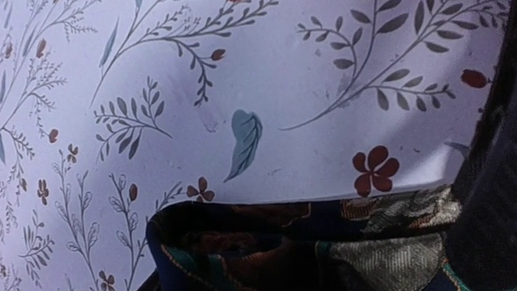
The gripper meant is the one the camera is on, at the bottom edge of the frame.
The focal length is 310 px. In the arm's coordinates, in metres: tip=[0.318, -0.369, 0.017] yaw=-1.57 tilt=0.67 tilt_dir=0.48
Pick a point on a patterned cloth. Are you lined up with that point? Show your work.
Patterned cloth: pixel (208, 269)
Spot straight below the gripper: (258, 278)
Error right in the image ≈ -0.003 m
Error up in the image ≈ 0.012 m
Image right, in the arm's axes = (cos(yaw), sin(yaw)) = (cos(-1.57), sin(-1.57)) = (0.001, -1.000)
Image up, in the arm's axes = (-sin(yaw), cos(yaw)) = (1.000, 0.001)
Move = error right × image right + error up × image up = -0.003 × (0.001, -1.000) + 0.012 × (1.000, 0.001) = (0.012, 0.003) m
Target = tip + move = (0.318, -0.369) + (0.012, 0.003) = (0.330, -0.366) m
Distance to move = √(0.012² + 0.003²) = 0.012 m
Lined up (within 0.02 m)? 0.012 < 0.02, so yes
